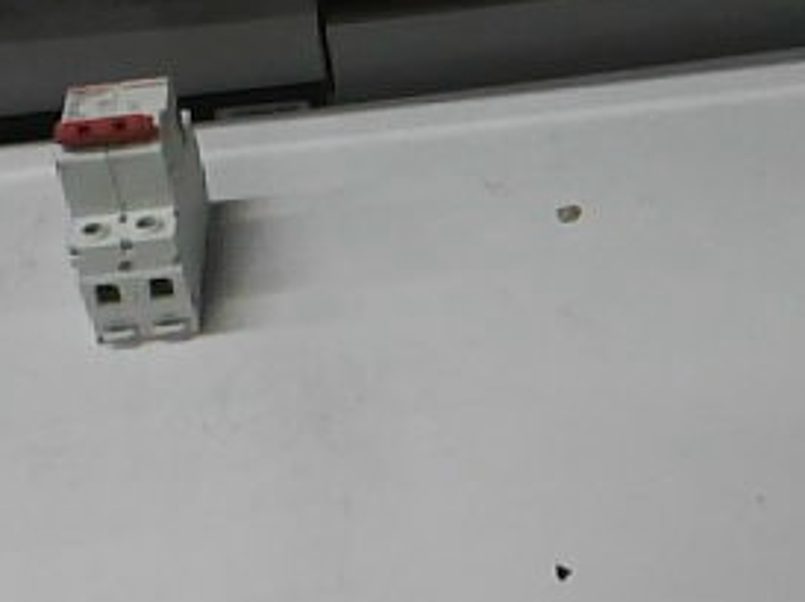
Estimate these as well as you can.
Operator: how far away is the white breaker at column 133, row 177 from the camera in this shot
A) 67.5 inches
B) 18.2 inches
C) 130.1 inches
D) 35.0 inches
Robot: B)
Operator: wondering how long the white breaker at column 133, row 177 is
A) 3.3 inches
B) 1.5 inches
C) 0.3 inches
D) 0.7 inches
Robot: A)
